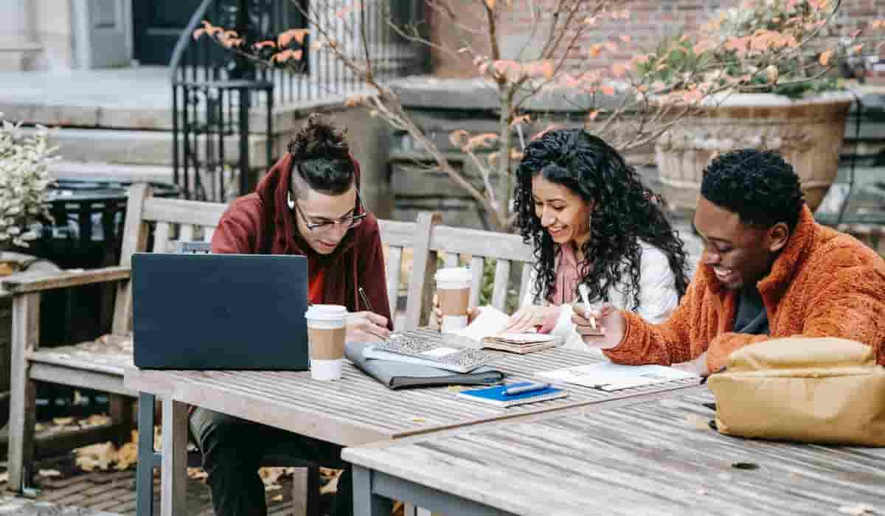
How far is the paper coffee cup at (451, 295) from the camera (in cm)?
369.5
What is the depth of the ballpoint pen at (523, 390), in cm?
301.6
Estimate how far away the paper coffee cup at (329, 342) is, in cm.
312.7
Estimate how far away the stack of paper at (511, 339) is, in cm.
362.1
